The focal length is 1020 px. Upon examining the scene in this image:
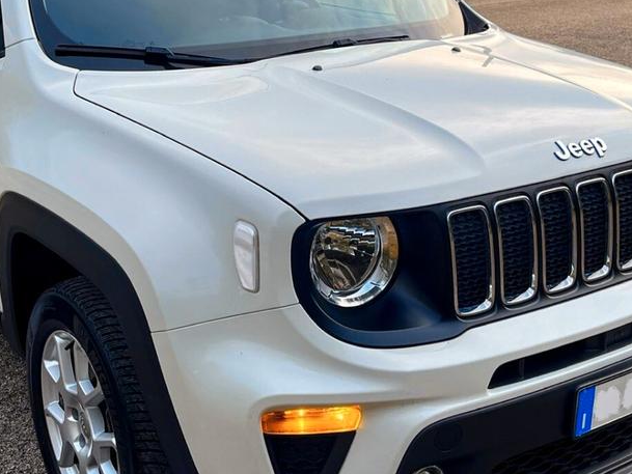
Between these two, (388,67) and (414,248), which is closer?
(414,248)

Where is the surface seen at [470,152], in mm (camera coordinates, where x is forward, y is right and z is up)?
(2363, 353, 194)

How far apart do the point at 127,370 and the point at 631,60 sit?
8.99m

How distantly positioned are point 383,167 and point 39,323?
113 cm

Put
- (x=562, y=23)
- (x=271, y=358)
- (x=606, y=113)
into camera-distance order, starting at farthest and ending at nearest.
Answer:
1. (x=562, y=23)
2. (x=606, y=113)
3. (x=271, y=358)

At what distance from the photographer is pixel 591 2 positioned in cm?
1640

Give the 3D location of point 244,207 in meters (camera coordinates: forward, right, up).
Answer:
(2.16, -0.15, 0.06)

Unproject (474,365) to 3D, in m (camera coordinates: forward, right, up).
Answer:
(2.20, 0.33, -0.27)

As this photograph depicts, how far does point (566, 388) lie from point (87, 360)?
1212 mm

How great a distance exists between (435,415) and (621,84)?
1306 mm

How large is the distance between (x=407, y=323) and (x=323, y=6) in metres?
1.60

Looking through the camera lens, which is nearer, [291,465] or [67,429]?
[291,465]

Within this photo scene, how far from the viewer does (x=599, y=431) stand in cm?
251

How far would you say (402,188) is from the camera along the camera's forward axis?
2214mm

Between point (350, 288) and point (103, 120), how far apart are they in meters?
0.83

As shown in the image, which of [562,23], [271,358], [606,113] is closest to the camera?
[271,358]

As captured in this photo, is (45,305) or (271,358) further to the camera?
(45,305)

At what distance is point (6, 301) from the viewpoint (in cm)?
307

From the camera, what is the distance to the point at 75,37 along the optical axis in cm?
301

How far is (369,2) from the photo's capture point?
359cm

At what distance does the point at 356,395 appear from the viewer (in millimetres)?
2139

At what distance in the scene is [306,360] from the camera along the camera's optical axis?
2.15 meters

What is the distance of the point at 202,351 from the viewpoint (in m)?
2.23
